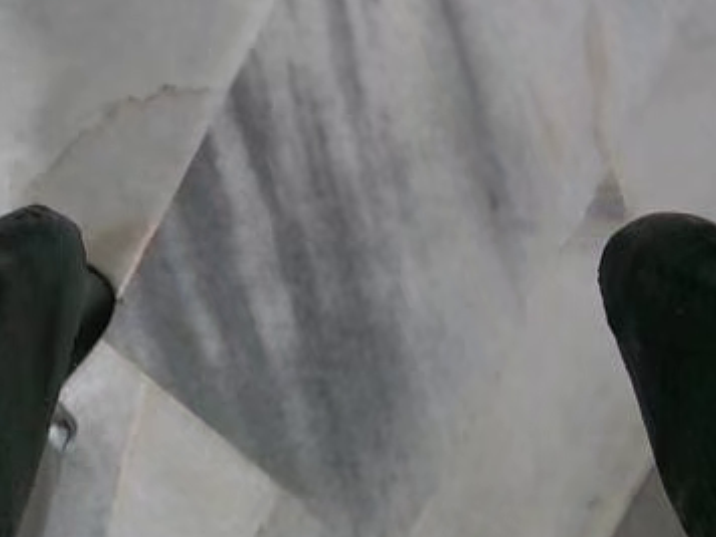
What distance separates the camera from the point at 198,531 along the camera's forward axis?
67.6 cm

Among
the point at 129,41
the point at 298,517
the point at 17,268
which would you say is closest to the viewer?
the point at 17,268

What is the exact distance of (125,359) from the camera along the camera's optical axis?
2.095 ft

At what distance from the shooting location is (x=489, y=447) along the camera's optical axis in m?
0.730

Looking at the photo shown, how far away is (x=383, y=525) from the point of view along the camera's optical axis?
0.717 m

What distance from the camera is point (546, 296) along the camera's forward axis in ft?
2.373

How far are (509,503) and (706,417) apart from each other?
692 millimetres

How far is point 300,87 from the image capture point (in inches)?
25.30

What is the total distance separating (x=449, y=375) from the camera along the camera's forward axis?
0.711 meters

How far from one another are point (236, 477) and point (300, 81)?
327mm

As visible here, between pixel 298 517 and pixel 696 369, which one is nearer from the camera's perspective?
pixel 696 369

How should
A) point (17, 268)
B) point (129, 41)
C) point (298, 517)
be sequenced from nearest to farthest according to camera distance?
point (17, 268) < point (129, 41) < point (298, 517)

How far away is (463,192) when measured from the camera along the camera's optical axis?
69.1cm

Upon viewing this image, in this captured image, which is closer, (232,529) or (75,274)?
(75,274)

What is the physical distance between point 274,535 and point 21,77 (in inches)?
16.66

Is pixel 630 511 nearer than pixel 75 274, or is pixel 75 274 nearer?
pixel 75 274

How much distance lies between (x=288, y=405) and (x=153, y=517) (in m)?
0.141

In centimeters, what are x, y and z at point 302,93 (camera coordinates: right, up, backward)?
(-4.5, 14.0, -64.4)

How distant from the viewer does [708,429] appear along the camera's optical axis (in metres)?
0.084

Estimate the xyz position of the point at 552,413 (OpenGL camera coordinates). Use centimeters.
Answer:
(16.5, -12.4, -74.0)

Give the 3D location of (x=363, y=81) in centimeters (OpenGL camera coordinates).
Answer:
(0.3, 15.2, -65.6)

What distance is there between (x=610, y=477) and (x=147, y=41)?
1.796 feet
